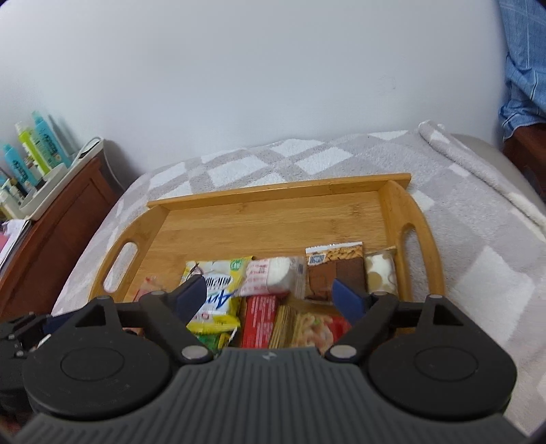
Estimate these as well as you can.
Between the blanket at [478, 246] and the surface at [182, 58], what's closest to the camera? The blanket at [478, 246].
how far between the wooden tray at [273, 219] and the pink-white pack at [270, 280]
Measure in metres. About 0.098 m.
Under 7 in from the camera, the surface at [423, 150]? No.
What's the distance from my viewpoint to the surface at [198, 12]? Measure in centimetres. About 33.8 cm.
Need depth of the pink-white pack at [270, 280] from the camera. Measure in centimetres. About 21.4 cm.
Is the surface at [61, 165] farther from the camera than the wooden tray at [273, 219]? Yes.
